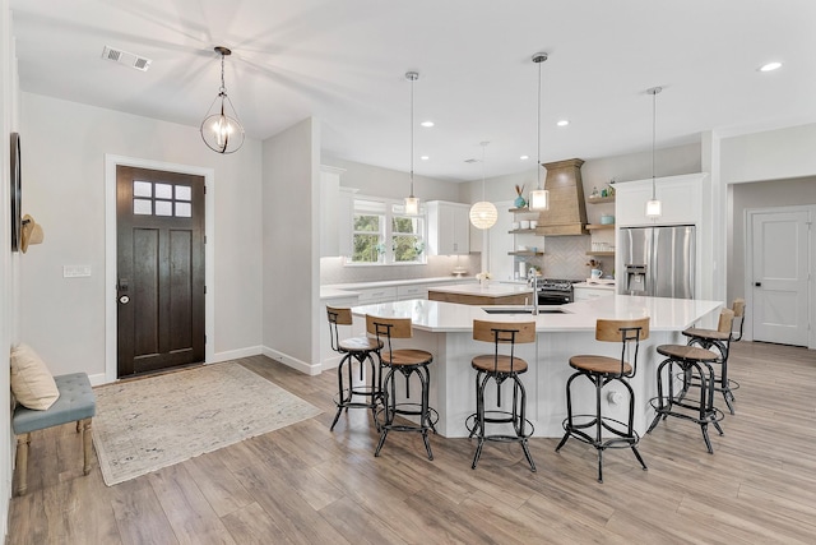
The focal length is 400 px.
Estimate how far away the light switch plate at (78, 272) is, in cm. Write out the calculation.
Opposite edges: (62, 271), (91, 271)
Physical size ≈ 30.4 cm
Size in pixels = 91 − 62 = 29 px
Distance = focal length × physical size ÷ size in pixels = 400 × 30.4 ÷ 29 = 419.3 cm
